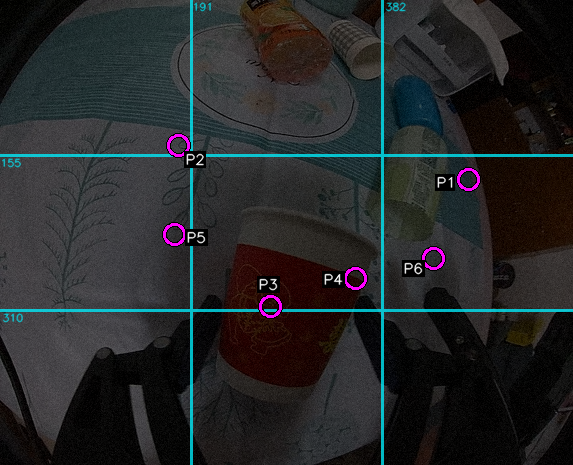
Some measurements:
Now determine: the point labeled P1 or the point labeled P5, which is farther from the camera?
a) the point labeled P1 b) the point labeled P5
a) the point labeled P1
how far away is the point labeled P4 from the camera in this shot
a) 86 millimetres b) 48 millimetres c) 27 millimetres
a) 86 millimetres
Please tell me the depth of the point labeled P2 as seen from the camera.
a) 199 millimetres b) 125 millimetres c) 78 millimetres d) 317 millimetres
b) 125 millimetres
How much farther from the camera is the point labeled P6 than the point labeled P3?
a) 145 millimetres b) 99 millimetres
a) 145 millimetres
